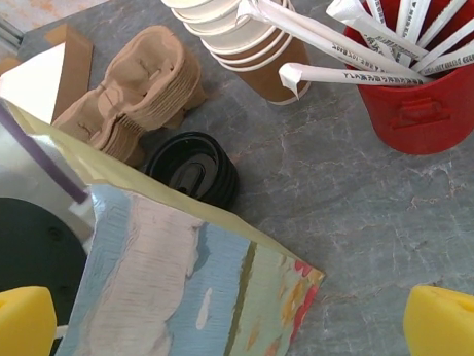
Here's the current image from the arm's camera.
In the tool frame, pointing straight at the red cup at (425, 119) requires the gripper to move down.
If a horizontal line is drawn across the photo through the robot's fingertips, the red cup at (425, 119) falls above it.
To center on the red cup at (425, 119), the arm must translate right.
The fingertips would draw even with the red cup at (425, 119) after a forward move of 20.7 cm.
